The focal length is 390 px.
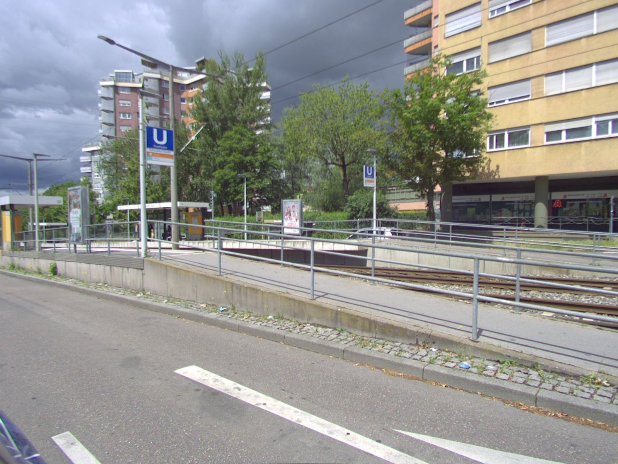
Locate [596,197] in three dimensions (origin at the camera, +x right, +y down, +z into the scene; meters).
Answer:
(17.99, -2.12, 24.27)

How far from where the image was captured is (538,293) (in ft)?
28.5

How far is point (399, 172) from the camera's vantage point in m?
25.4

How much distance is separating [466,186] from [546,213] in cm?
670

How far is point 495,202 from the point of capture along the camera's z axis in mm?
28446

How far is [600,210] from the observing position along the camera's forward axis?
2439cm

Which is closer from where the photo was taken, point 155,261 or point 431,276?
point 155,261

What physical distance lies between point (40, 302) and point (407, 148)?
65.2 ft

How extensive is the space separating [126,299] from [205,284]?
2.40 meters

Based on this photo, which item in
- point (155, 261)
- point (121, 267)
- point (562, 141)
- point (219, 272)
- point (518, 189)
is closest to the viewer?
point (219, 272)

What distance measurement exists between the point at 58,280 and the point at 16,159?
1345 inches

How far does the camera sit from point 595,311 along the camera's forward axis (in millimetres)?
7032

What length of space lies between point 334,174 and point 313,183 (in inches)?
326

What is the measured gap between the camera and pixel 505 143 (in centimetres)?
2439

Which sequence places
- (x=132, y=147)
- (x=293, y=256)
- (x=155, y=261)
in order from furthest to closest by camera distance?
(x=132, y=147), (x=293, y=256), (x=155, y=261)

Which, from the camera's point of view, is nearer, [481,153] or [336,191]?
[481,153]

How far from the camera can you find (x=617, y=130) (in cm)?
2071

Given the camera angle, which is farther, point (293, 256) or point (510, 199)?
point (510, 199)

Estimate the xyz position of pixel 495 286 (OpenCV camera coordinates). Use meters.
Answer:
(4.91, 1.39, 10.19)

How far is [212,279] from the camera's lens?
7306 mm

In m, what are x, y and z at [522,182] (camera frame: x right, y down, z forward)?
(14.94, -3.38, 27.07)

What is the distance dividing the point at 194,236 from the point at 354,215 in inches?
481

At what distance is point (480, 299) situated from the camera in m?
8.41
